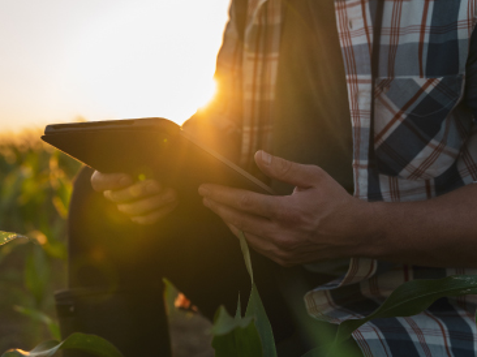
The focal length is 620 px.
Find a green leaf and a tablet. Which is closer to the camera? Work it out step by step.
Green leaf: pixel (419, 299), depth ≈ 49.2 cm
Tablet: pixel (149, 154), depth ≈ 64.8 cm
Comparison: 49.2 < 64.8
Closer to the camera: green leaf
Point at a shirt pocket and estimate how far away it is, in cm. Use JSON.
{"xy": [417, 125], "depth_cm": 72.7}
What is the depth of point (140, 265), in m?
0.805
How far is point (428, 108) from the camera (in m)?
0.715
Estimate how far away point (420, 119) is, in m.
0.726
